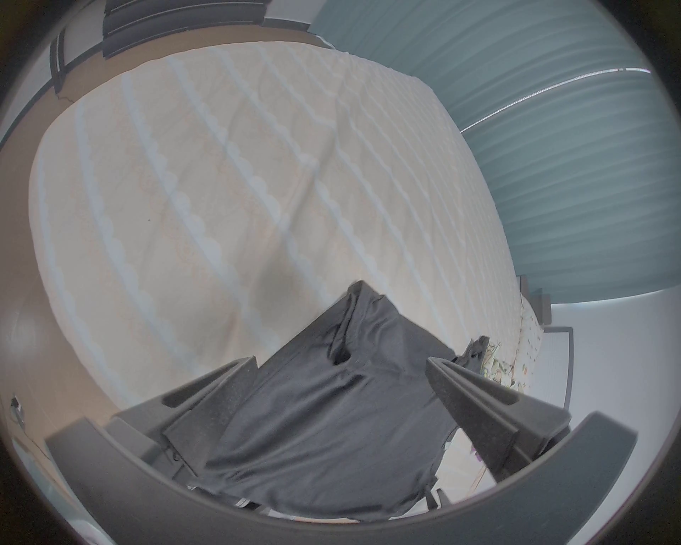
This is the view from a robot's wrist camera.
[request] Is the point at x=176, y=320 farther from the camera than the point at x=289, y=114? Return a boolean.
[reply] False
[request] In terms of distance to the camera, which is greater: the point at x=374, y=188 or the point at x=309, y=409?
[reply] The point at x=374, y=188.
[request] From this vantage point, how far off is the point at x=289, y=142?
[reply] 20.0 centimeters.
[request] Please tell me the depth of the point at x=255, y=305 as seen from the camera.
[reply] 16.2 centimeters.
